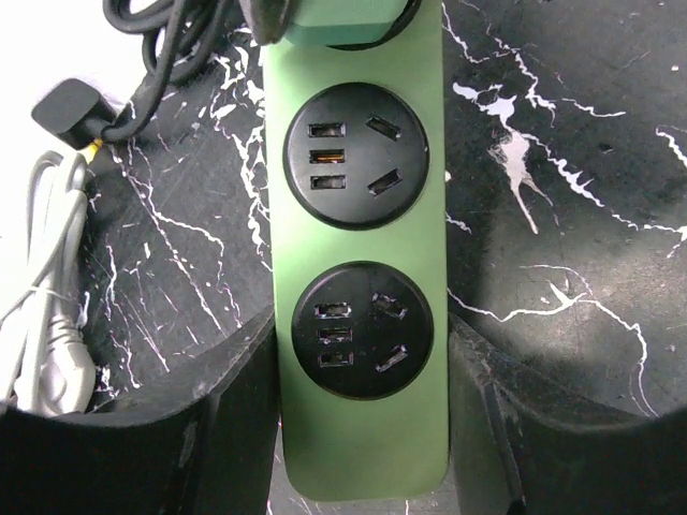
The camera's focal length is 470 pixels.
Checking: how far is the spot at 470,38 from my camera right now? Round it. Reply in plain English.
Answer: The distance between the lens and the spot at 470,38 is 17 cm.
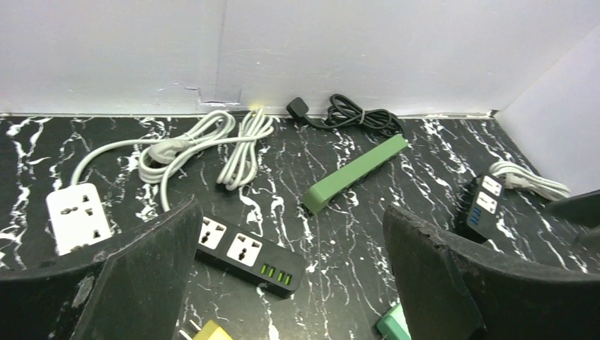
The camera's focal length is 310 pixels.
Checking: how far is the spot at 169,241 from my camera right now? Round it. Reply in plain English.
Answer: The distance between the lens and the spot at 169,241 is 11 cm.
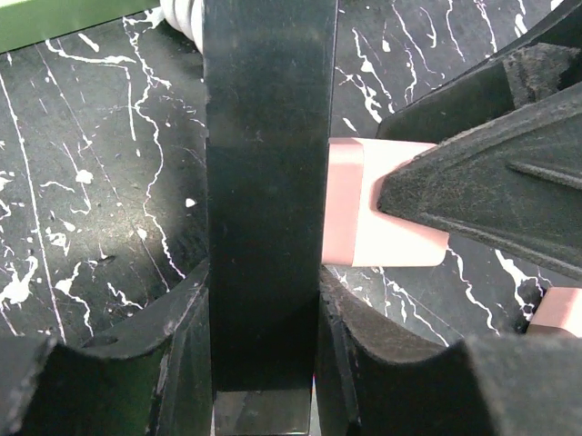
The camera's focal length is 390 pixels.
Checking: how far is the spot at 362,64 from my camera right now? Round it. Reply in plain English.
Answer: The distance between the lens and the spot at 362,64 is 24 cm.
